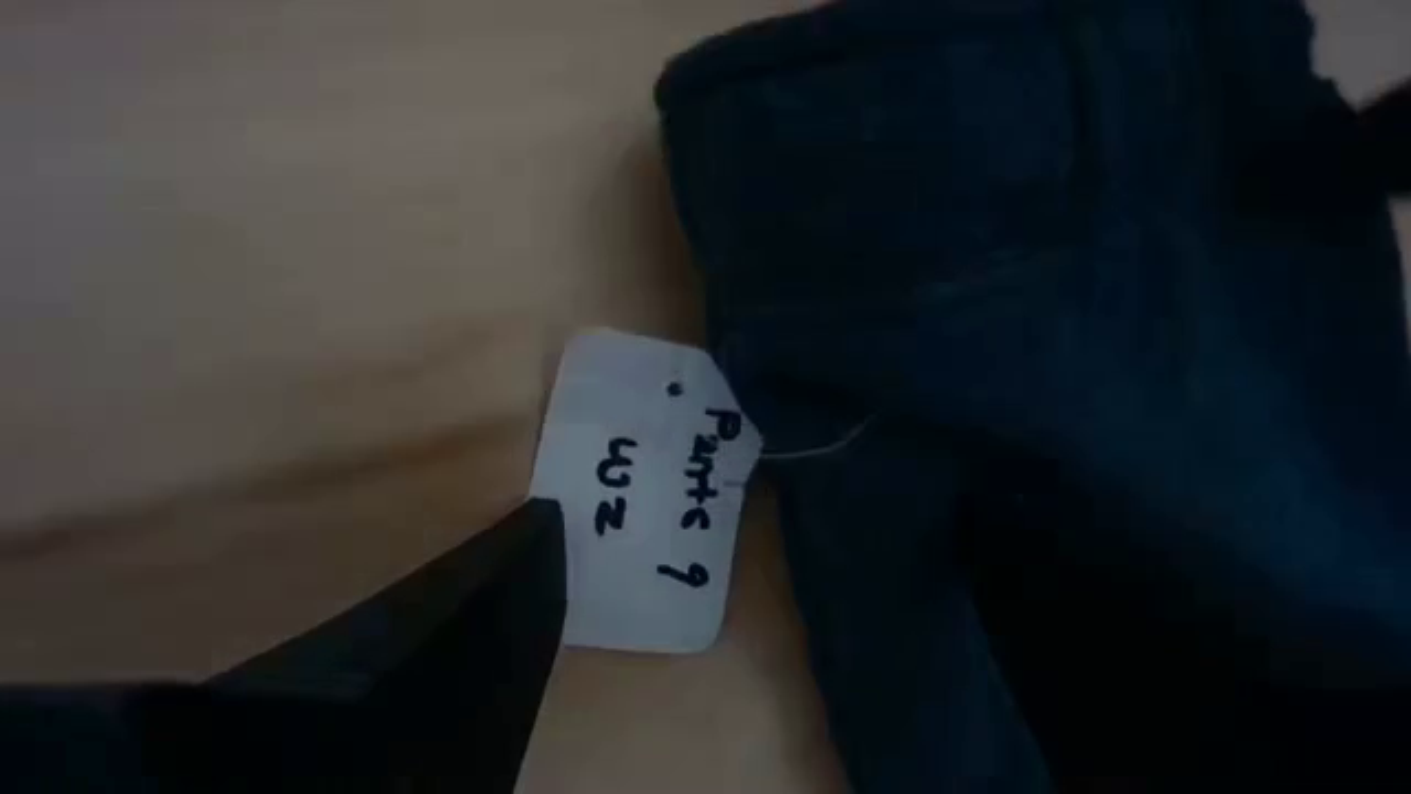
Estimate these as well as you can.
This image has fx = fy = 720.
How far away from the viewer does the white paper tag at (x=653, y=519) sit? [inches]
approximately 4.2in
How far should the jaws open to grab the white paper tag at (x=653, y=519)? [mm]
approximately 32mm
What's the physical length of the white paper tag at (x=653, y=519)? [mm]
approximately 47mm
